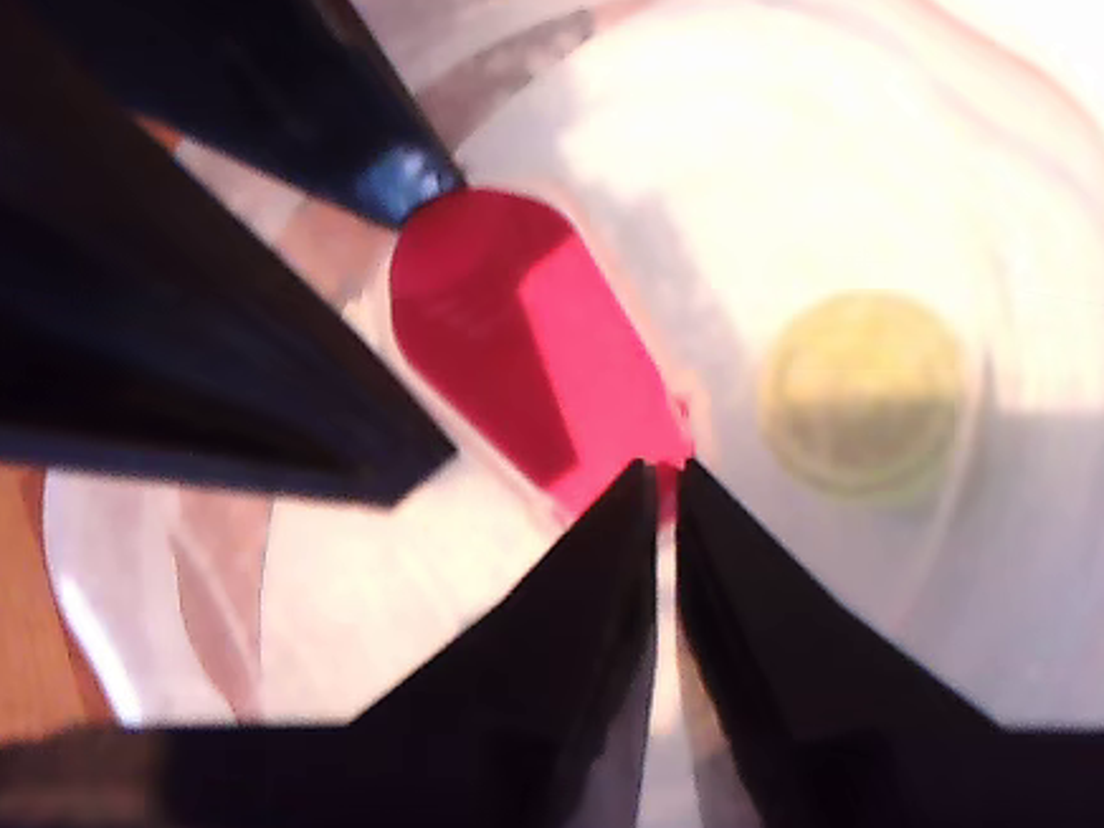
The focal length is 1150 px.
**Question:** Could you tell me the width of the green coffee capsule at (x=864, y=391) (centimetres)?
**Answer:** 3.2 cm

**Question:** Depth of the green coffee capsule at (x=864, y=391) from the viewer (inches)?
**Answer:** 7.4 in

